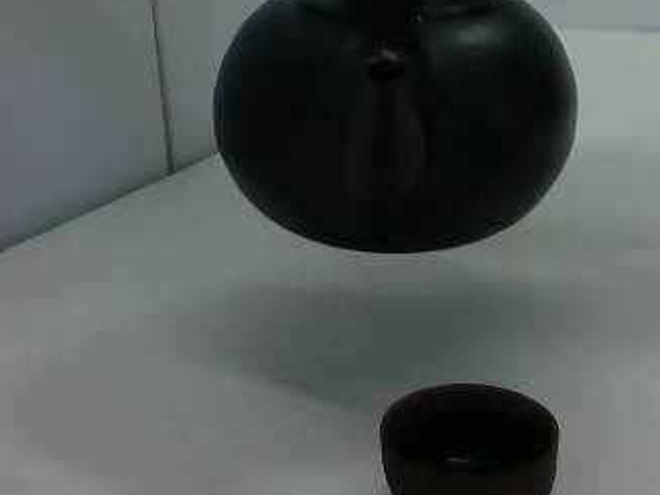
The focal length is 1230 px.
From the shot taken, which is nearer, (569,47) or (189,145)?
(189,145)

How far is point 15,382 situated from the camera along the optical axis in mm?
474

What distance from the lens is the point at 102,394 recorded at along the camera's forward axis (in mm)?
461

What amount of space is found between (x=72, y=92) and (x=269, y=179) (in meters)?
0.251

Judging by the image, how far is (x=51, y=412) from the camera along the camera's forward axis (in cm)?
45.0

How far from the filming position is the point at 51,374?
479 mm

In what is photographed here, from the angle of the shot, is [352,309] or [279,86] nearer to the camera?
[279,86]

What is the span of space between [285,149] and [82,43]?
0.263m

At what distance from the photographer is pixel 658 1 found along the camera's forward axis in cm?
93.2

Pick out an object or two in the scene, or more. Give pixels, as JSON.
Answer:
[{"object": "teacup", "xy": [472, 459]}]

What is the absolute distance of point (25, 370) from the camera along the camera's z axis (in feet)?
1.583

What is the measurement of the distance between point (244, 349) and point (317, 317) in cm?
3.9

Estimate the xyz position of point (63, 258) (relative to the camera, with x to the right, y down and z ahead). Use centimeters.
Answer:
(-12.8, 0.6, 59.0)

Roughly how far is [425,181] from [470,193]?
0.016 metres

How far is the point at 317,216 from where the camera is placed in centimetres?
40.7

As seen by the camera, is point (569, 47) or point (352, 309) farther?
point (569, 47)

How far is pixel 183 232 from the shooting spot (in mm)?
612

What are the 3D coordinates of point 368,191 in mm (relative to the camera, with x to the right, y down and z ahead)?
(12, -18, 391)
